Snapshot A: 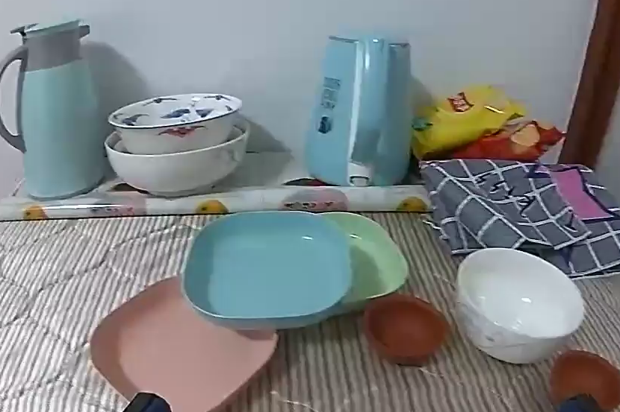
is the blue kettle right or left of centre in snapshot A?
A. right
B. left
B
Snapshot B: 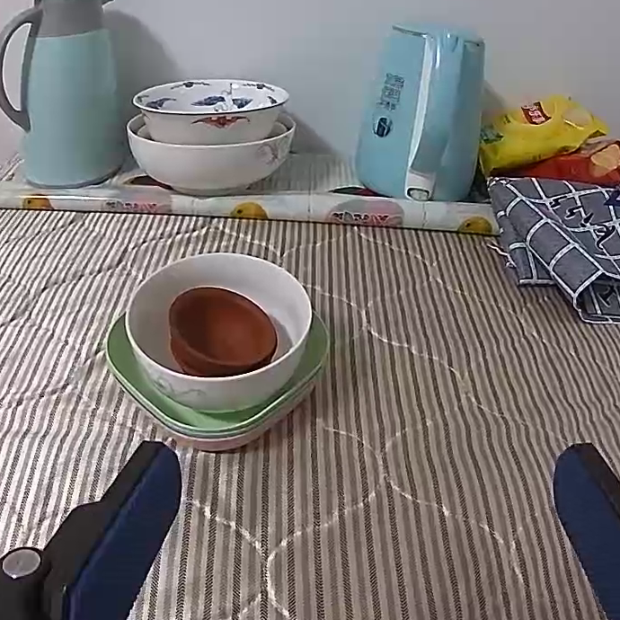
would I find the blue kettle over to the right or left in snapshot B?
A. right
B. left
A
